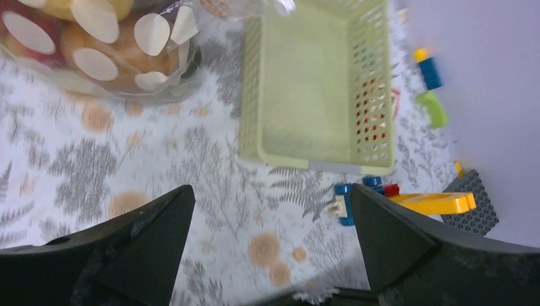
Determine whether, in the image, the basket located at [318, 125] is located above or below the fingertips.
above
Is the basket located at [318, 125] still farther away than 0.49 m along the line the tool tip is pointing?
no
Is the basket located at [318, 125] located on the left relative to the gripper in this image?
no
